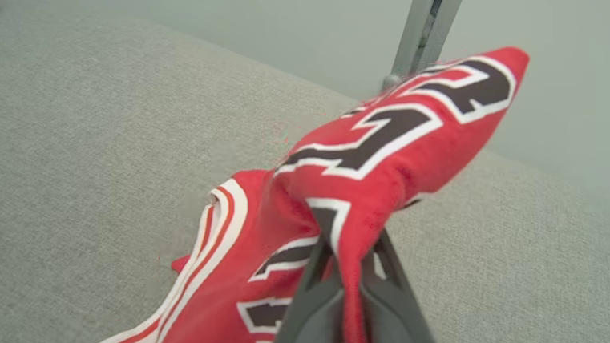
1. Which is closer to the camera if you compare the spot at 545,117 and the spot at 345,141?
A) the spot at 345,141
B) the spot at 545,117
A)
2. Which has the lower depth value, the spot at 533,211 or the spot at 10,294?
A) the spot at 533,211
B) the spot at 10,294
B)
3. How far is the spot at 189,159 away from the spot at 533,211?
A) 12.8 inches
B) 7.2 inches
A)
